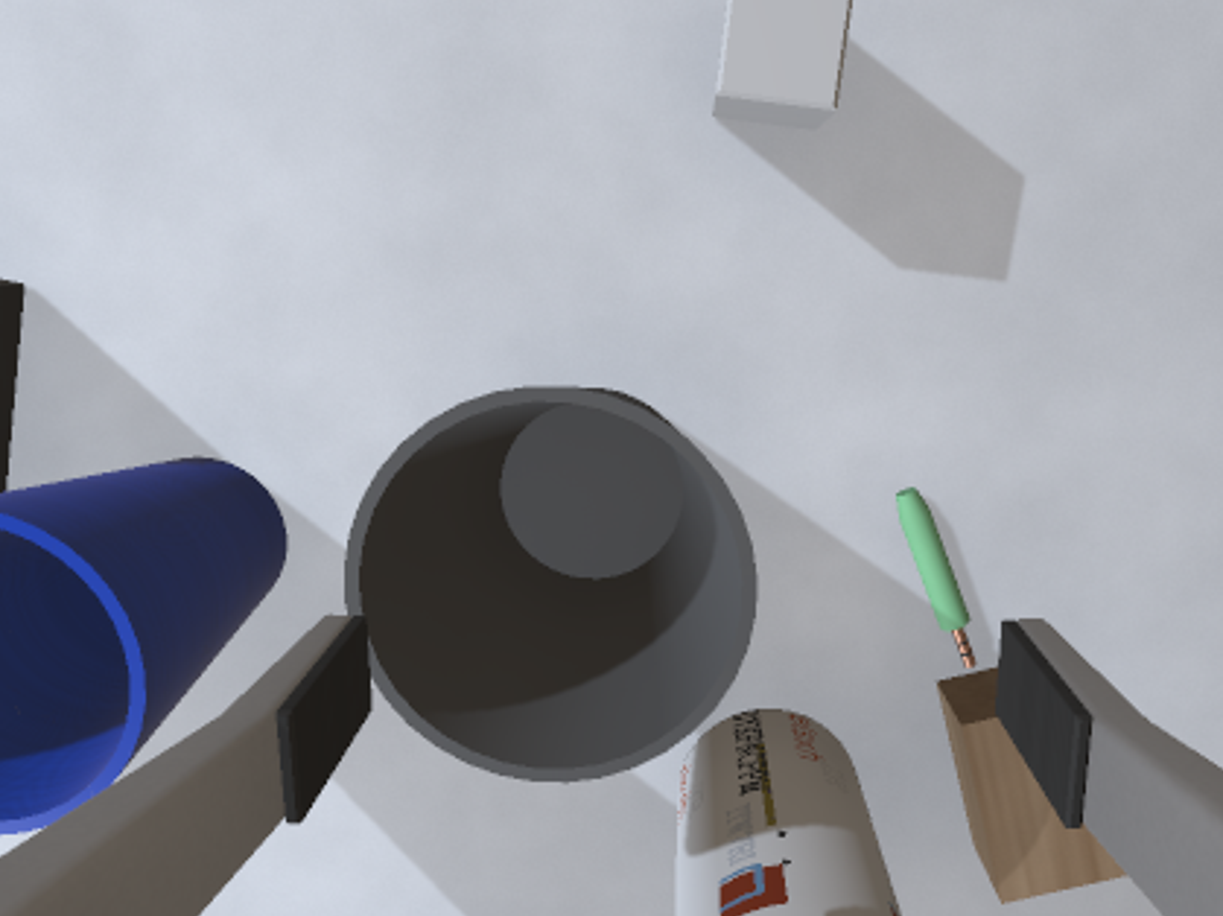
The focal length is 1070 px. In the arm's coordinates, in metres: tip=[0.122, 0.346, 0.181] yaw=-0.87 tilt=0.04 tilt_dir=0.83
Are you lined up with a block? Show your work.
Block: at (783, 51)
Going straight down, the gripper lands at: (686, 470)
Error right in the picture ≈ 0.021 m
Error up in the picture ≈ 0.100 m
Picture right, in the arm's axes = (cos(yaw), sin(yaw)) = (cos(-0.87), sin(-0.87)) = (0.645, -0.764)
Picture up, in the arm's axes = (-sin(yaw), cos(yaw)) = (0.764, 0.645)
Move = error right × picture right + error up × picture up = 0.021 × (0.645, -0.764) + 0.100 × (0.764, 0.645) = (0.090, 0.048) m
Target = tip + move = (0.122, 0.346) + (0.090, 0.048) = (0.212, 0.394) m
Length of the move = √(0.090² + 0.048²) = 0.102 m
Lined up (within 0.02 m)? 0.102 ≥ 0.02, so no
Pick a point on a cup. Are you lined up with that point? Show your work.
Cup: at (553, 581)
Going straight down, the gripper lands at: (686, 470)
Error right in the picture ≈ -0.037 m
Error up in the picture ≈ -0.034 m
Picture right, in the arm's axes = (cos(yaw), sin(yaw)) = (cos(-0.87), sin(-0.87)) = (0.645, -0.764)
Picture up, in the arm's axes = (-sin(yaw), cos(yaw)) = (0.764, 0.645)
Move = error right × picture right + error up × picture up = -0.037 × (0.645, -0.764) + (-0.034) × (0.764, 0.645) = (-0.050, 0.006) m
Target = tip + move = (0.122, 0.346) + (-0.050, 0.006) = (0.072, 0.352) m
Length of the move = √((-0.050)² + 0.006²) = 0.050 m
Lined up (within 0.02 m)? 0.050 ≥ 0.02, so no
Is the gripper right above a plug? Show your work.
Plug: at (935, 570)
Going straight down, the gripper lands at: (686, 470)
Error right in the picture ≈ 0.069 m
Error up in the picture ≈ -0.031 m
Picture right, in the arm's axes = (cos(yaw), sin(yaw)) = (cos(-0.87), sin(-0.87)) = (0.645, -0.764)
Picture up, in the arm's axes = (-sin(yaw), cos(yaw)) = (0.764, 0.645)
Move = error right × picture right + error up × picture up = 0.069 × (0.645, -0.764) + (-0.031) × (0.764, 0.645) = (0.021, -0.073) m
Target = tip + move = (0.122, 0.346) + (0.021, -0.073) = (0.143, 0.273) m
Length of the move = √(0.021² + (-0.073)²) = 0.076 m
Lined up (within 0.02 m)? 0.076 ≥ 0.02, so no
